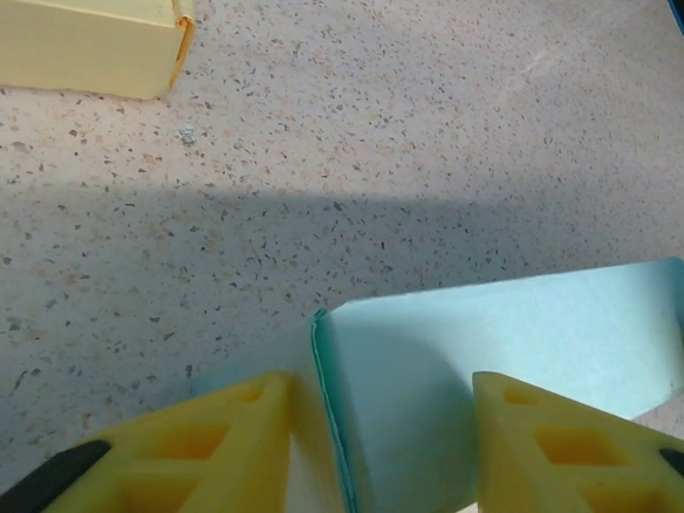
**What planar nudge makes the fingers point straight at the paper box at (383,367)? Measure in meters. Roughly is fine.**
Right by 0.00 metres / up by 0.01 metres

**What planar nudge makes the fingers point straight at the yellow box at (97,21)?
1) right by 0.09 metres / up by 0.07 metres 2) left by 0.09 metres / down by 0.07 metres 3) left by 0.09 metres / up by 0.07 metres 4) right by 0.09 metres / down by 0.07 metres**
3

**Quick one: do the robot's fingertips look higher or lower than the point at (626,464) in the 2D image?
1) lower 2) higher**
2

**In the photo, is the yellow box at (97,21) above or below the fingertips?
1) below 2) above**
2

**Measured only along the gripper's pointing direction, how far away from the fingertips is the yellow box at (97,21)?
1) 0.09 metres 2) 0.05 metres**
1

